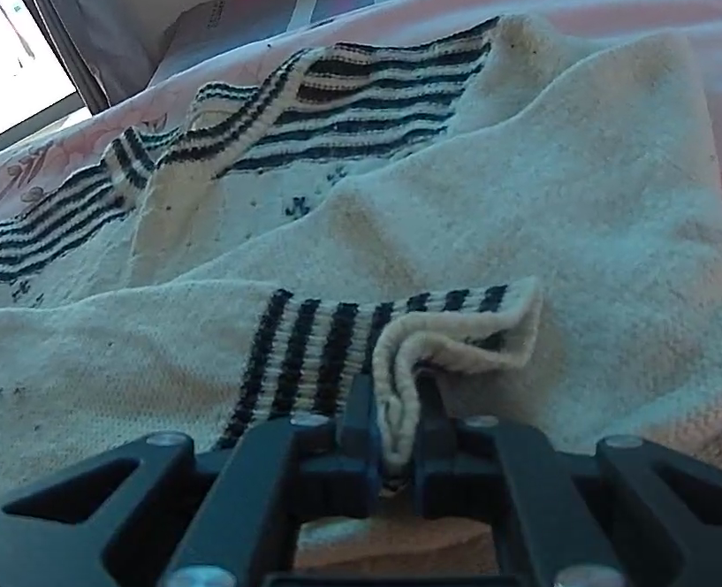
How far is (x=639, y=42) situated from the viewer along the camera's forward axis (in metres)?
0.210

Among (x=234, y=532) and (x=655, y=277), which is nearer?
(x=234, y=532)

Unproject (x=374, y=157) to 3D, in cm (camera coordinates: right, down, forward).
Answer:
(0.5, -5.3, 25.7)

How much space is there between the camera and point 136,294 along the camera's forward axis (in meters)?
0.228

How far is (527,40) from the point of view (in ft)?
0.803

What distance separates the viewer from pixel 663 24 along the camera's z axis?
0.251m

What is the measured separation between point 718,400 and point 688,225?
0.056m

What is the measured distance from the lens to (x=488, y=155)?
8.60 inches

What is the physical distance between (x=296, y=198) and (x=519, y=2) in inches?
6.50

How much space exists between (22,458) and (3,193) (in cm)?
28.4

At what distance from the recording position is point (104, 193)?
329 mm

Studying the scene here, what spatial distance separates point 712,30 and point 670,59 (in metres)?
0.056

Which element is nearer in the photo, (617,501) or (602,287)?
(617,501)

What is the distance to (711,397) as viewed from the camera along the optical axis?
0.399 feet

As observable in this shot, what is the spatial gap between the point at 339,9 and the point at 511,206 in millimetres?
1216

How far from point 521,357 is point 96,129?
36.0 cm

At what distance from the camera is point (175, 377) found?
0.637 ft

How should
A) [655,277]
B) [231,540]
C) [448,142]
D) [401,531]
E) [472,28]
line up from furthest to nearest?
1. [472,28]
2. [448,142]
3. [655,277]
4. [401,531]
5. [231,540]

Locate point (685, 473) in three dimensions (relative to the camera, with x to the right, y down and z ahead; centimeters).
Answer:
(4.3, 2.5, 7.9)

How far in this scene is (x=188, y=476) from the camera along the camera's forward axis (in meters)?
0.089

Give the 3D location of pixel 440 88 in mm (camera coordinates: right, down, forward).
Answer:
(33, -87, 270)

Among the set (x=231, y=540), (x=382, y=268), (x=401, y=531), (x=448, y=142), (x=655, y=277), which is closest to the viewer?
(x=231, y=540)

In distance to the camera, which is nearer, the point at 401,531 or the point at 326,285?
the point at 401,531
